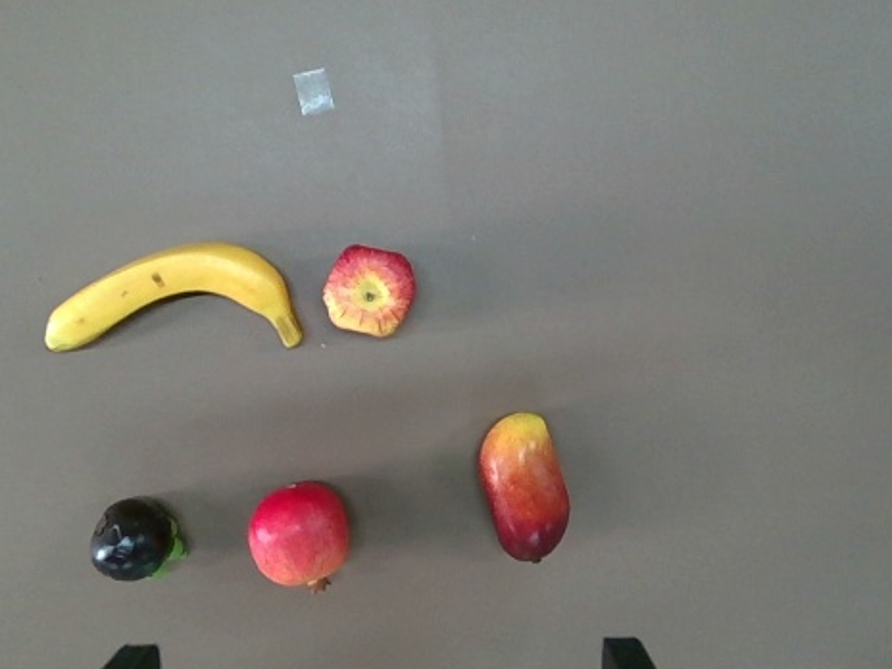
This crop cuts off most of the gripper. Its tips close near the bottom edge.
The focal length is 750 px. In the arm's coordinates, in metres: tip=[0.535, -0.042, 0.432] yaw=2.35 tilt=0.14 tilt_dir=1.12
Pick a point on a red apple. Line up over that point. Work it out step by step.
Red apple: at (371, 291)
Going straight down, the gripper lands at: (394, 333)
Offset right in the picture ≈ -0.014 m
Offset up in the picture ≈ 0.040 m
Picture right, in the arm's axes = (cos(yaw), sin(yaw)) = (cos(2.35), sin(2.35)) = (-0.703, 0.711)
Picture up, in the arm's axes = (-sin(yaw), cos(yaw)) = (-0.711, -0.703)
Move = offset right * picture right + offset up * picture up = -0.014 * (-0.703, 0.711) + 0.040 * (-0.711, -0.703) = (-0.019, -0.038) m
Target = tip + move = (0.535, -0.042) + (-0.019, -0.038) = (0.516, -0.080) m
Length of the move = sqrt((-0.019)^2 + (-0.038)^2) = 0.042 m
Lined up already (within 0.02 m)? 0.042 >= 0.02, so no
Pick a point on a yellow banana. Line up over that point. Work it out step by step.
Yellow banana: at (181, 285)
Going straight down, the gripper lands at: (394, 333)
Offset right in the picture ≈ -0.153 m
Offset up in the picture ≈ 0.046 m
Picture right, in the arm's axes = (cos(yaw), sin(yaw)) = (cos(2.35), sin(2.35)) = (-0.703, 0.711)
Picture up, in the arm's axes = (-sin(yaw), cos(yaw)) = (-0.711, -0.703)
Move = offset right * picture right + offset up * picture up = -0.153 * (-0.703, 0.711) + 0.046 * (-0.711, -0.703) = (0.075, -0.141) m
Target = tip + move = (0.535, -0.042) + (0.075, -0.141) = (0.610, -0.183) m
Length of the move = sqrt(0.075^2 + (-0.141)^2) = 0.160 m
Lined up already (within 0.02 m)? 0.160 >= 0.02, so no
